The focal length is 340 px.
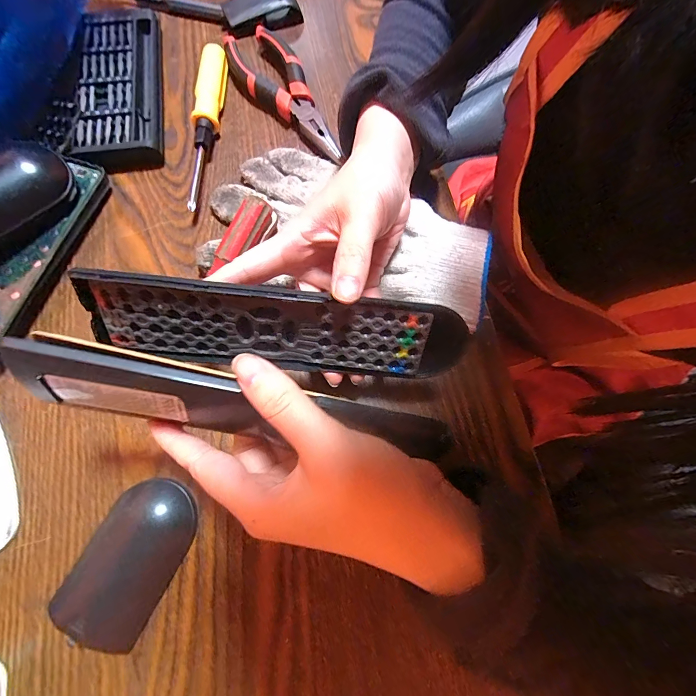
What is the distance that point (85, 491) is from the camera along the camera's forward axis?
7.73 inches

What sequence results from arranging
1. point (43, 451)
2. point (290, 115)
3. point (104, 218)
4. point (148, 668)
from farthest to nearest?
point (290, 115), point (104, 218), point (43, 451), point (148, 668)

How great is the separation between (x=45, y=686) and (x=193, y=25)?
488 mm

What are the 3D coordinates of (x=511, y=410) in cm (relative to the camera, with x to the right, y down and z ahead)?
(10.8, 4.1, 22.5)

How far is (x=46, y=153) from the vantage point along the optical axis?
23.4 cm

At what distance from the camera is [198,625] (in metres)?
0.181

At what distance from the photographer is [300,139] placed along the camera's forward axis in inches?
11.01

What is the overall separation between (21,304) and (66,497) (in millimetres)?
124

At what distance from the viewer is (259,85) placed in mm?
276

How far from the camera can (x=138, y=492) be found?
198mm

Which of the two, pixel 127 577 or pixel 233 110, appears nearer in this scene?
pixel 127 577

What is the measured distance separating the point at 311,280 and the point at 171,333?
0.085m

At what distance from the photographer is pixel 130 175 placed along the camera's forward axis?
26.2 centimetres

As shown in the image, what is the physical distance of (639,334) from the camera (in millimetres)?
207

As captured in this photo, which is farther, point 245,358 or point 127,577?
point 127,577

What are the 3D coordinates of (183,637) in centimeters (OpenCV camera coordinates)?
(-8.7, 15.3, 18.0)

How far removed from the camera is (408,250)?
24.3 centimetres

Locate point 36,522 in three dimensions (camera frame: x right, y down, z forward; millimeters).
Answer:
(-176, 98, 192)

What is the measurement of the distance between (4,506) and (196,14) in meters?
0.416

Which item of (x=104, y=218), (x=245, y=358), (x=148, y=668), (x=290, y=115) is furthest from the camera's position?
(x=290, y=115)

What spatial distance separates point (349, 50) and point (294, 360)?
0.310 m

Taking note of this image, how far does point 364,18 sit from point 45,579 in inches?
19.48

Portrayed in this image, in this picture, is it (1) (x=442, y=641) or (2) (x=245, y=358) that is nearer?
(2) (x=245, y=358)
